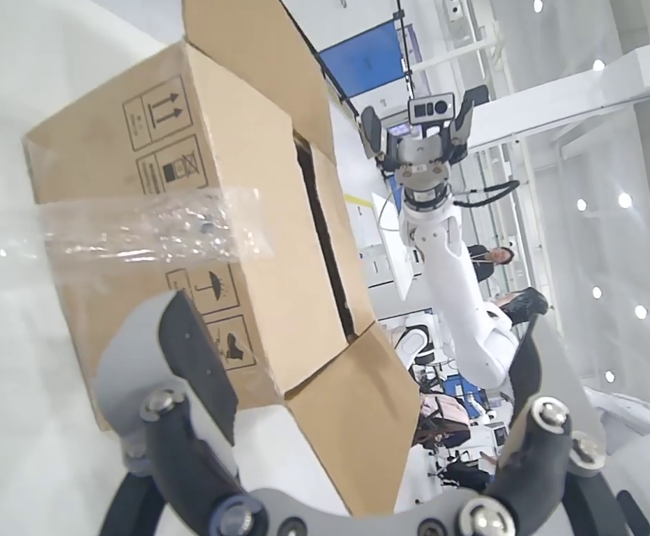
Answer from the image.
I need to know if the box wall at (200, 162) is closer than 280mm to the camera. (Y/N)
Y.
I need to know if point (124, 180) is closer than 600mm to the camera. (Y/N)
Y.
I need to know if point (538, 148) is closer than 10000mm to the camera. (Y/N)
Y.
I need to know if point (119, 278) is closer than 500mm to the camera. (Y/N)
Y.
